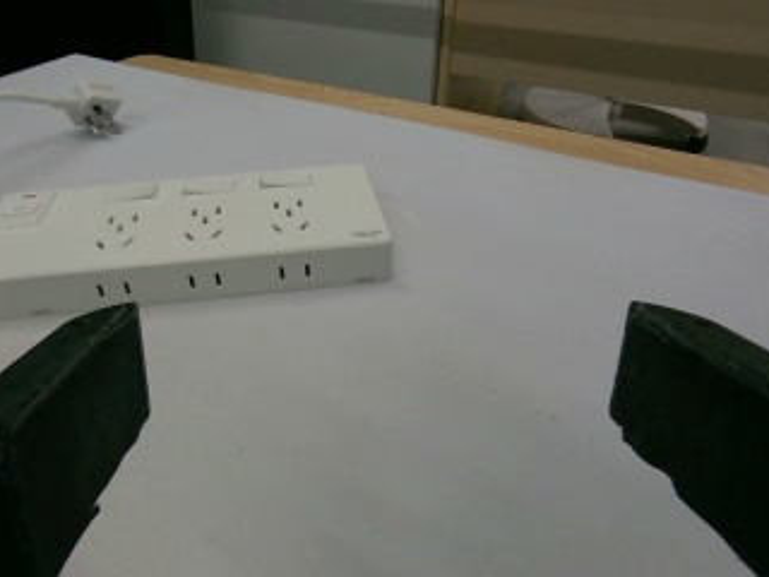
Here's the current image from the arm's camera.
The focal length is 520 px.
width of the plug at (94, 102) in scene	0.044 meters
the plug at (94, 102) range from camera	0.408 meters
